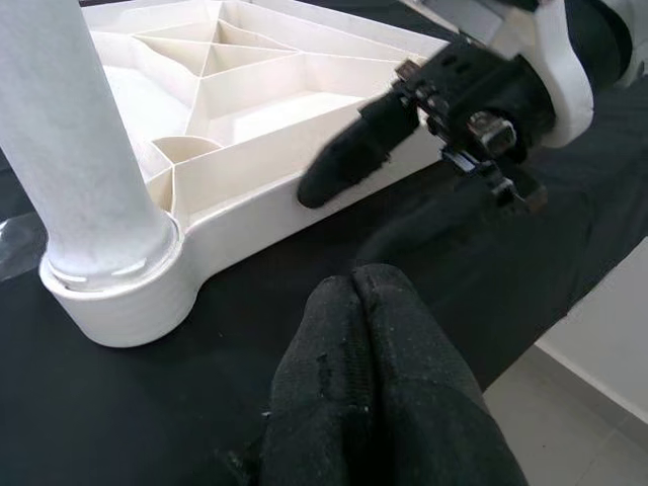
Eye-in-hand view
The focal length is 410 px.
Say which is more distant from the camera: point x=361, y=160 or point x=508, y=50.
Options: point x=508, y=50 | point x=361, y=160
point x=361, y=160

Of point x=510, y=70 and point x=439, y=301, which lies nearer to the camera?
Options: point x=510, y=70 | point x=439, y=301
point x=510, y=70

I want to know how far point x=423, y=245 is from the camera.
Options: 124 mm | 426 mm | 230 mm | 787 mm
230 mm

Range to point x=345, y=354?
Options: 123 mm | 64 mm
64 mm

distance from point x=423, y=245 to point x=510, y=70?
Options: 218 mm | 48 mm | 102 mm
102 mm

